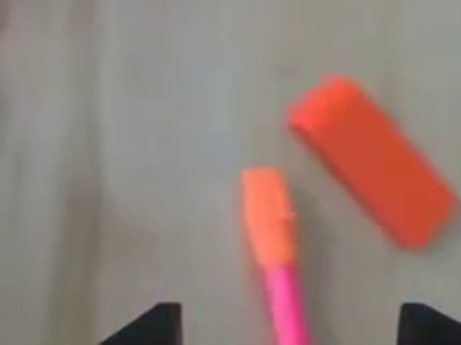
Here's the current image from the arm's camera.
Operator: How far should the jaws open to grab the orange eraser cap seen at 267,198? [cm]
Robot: 1.2
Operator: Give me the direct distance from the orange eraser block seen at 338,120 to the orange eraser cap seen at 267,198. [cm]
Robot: 3.0
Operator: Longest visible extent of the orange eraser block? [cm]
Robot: 5.2
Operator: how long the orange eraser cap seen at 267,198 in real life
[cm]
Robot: 2.5
